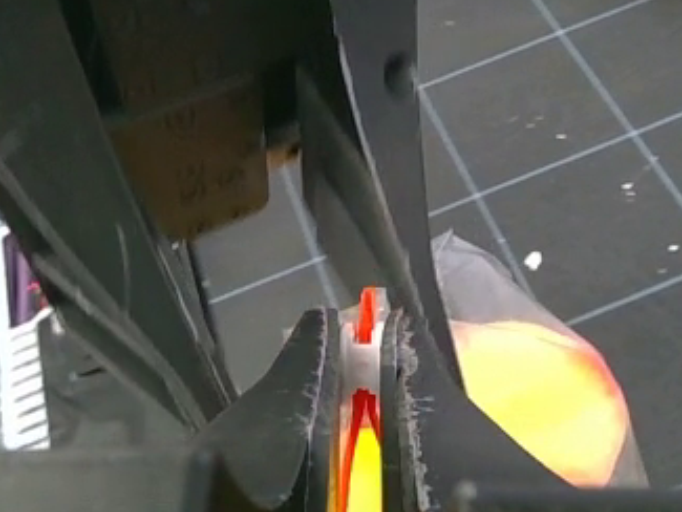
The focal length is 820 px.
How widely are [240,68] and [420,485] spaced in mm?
116

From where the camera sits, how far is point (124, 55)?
0.153 metres

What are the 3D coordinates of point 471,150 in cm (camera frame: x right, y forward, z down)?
(8.5, 53.3, -6.9)

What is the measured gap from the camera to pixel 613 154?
0.506 metres

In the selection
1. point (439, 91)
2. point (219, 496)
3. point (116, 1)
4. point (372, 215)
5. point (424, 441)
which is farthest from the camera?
point (439, 91)

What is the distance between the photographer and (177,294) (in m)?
0.156

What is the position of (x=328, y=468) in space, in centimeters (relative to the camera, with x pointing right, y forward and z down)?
(-0.1, 9.4, 2.4)

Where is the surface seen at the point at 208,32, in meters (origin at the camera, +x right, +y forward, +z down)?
(-0.025, 0.159, -0.043)

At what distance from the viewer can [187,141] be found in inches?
7.04

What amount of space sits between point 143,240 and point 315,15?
0.054 meters

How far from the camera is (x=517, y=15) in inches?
23.01

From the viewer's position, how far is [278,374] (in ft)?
0.358

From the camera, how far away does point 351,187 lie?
176 mm

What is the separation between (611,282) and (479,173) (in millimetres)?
111

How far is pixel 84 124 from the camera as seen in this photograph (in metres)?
0.140

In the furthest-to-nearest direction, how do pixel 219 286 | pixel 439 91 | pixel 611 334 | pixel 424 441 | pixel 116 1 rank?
pixel 439 91
pixel 219 286
pixel 611 334
pixel 116 1
pixel 424 441

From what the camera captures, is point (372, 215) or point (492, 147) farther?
point (492, 147)

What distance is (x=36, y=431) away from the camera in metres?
0.495

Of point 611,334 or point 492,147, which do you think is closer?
point 611,334

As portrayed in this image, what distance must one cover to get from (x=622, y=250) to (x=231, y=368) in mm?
239

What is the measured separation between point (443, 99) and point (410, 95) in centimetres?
40.7

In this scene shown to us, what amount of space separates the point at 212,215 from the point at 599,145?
369mm

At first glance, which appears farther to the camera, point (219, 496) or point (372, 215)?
point (372, 215)
